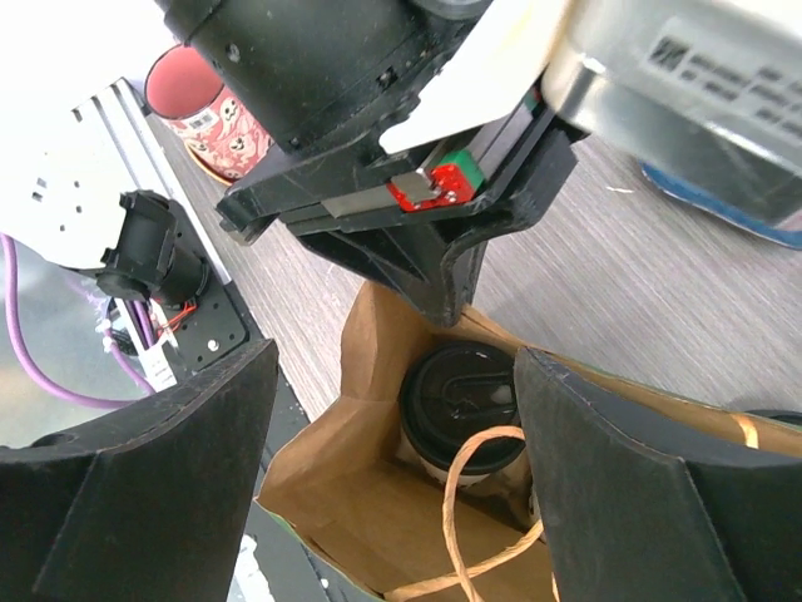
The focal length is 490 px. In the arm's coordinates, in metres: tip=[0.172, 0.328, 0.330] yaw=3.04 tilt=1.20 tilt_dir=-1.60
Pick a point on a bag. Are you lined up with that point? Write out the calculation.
Bag: at (352, 439)
Going straight down, the gripper lands at: (448, 414)
Error right in the image: about -0.049 m
Error up in the image: about -0.017 m
Image right, in the arm's axes = (cos(yaw), sin(yaw)) = (cos(3.04), sin(3.04)) = (-0.995, 0.101)
Image up, in the arm's axes = (-sin(yaw), cos(yaw)) = (-0.101, -0.995)
Move = error right * image right + error up * image up = -0.049 * (-0.995, 0.101) + (-0.017) * (-0.101, -0.995) = (0.050, 0.012) m
Target = tip + move = (0.172, 0.328) + (0.050, 0.012) = (0.222, 0.340) m
Length of the move = sqrt(0.050^2 + 0.012^2) = 0.051 m
Lined up (within 0.02 m)? 0.051 >= 0.02, so no
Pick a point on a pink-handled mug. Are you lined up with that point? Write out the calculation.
Pink-handled mug: at (188, 94)
Going straight down, the gripper lands at: (448, 414)
Error right in the image: about -0.233 m
Error up in the image: about 0.291 m
Image right, in the arm's axes = (cos(yaw), sin(yaw)) = (cos(3.04), sin(3.04)) = (-0.995, 0.101)
Image up, in the arm's axes = (-sin(yaw), cos(yaw)) = (-0.101, -0.995)
Move = error right * image right + error up * image up = -0.233 * (-0.995, 0.101) + 0.291 * (-0.101, -0.995) = (0.202, -0.313) m
Target = tip + move = (0.172, 0.328) + (0.202, -0.313) = (0.374, 0.015) m
Length of the move = sqrt(0.202^2 + (-0.313)^2) = 0.373 m
Lined up (within 0.02 m)? 0.373 >= 0.02, so no
